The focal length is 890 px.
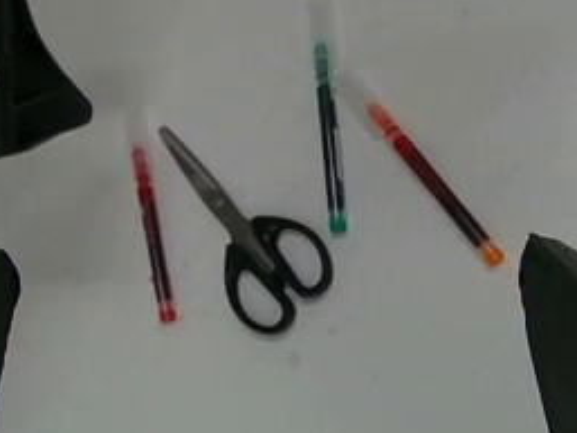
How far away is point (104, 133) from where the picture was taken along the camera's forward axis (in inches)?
22.78

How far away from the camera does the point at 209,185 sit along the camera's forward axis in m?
0.529

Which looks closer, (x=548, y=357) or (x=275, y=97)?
(x=548, y=357)

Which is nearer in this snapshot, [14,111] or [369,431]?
[14,111]

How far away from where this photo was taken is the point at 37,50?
1.415 ft

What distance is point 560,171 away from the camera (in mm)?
438

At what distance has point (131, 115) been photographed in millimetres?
572

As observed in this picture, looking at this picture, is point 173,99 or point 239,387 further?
point 173,99

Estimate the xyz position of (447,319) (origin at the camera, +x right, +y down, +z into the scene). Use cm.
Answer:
(8.0, 5.1, 45.0)

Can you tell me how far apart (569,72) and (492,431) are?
0.596 feet

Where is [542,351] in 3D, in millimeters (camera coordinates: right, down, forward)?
(40, 21, 140)

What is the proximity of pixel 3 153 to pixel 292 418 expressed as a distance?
0.202 m

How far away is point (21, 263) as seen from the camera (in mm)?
588

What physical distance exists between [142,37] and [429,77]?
0.673 feet

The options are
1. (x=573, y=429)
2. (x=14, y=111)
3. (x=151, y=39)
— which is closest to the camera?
(x=573, y=429)

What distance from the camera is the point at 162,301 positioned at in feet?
1.730

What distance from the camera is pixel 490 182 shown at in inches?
17.85

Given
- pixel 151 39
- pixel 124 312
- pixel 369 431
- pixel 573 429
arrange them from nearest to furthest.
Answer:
pixel 573 429 < pixel 369 431 < pixel 124 312 < pixel 151 39

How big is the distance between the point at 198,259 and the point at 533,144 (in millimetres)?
202

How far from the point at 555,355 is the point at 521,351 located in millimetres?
310

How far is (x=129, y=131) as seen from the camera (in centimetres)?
56.9

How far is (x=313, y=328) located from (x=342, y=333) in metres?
0.017

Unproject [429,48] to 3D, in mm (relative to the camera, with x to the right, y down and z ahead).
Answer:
(78, -93, 484)
